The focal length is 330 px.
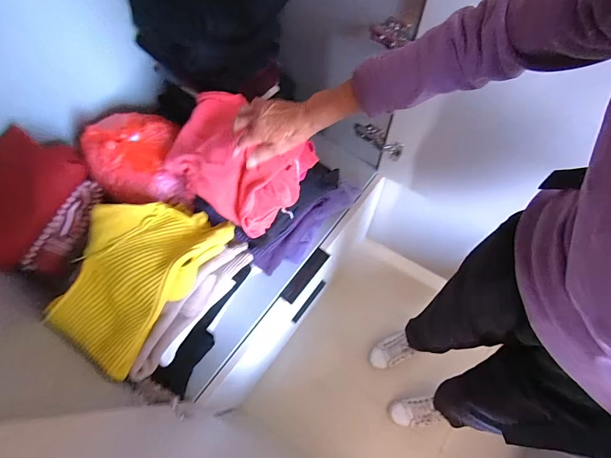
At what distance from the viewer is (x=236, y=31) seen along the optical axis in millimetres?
689

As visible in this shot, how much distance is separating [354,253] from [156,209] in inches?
38.89

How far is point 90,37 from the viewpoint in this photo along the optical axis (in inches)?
28.44

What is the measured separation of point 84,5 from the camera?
0.675 metres

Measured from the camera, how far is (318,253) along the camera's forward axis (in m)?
0.781

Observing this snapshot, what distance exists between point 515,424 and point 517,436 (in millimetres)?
21

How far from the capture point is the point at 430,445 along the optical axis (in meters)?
1.058

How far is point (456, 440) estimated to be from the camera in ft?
3.488

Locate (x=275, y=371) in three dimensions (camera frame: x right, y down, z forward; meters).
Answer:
(-0.118, 0.562, 1.292)

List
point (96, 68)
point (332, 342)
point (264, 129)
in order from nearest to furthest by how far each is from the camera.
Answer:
1. point (264, 129)
2. point (96, 68)
3. point (332, 342)

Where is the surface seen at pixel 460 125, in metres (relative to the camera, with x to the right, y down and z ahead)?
(0.287, -0.193, 0.605)

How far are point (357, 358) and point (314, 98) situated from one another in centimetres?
117.4

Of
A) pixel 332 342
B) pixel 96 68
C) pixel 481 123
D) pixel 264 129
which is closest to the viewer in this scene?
pixel 264 129

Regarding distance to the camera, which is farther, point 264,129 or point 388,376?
point 388,376

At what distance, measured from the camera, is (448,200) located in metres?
0.809

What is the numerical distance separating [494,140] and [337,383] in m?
1.035

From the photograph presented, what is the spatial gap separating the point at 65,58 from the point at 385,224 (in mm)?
963

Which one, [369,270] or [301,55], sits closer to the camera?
[301,55]

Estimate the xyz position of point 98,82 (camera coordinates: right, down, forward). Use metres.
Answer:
(-0.503, -0.357, 0.794)

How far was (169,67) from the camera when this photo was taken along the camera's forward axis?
0.746 m

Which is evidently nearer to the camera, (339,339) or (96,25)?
(96,25)

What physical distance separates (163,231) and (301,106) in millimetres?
324

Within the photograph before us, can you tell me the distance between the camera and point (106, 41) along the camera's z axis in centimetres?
74.0
